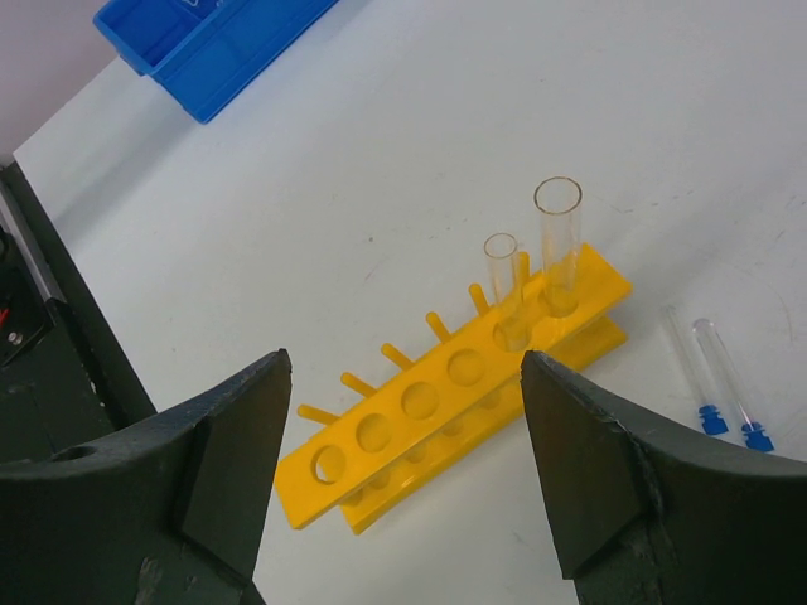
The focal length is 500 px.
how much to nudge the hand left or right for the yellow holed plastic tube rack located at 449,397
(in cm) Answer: The TCP must translate sideways to align with the yellow holed plastic tube rack located at 449,397, by 2.4 cm to the right.
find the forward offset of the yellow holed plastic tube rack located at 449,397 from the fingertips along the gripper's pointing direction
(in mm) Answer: The axial distance from the jaws to the yellow holed plastic tube rack located at 449,397 is 52 mm.
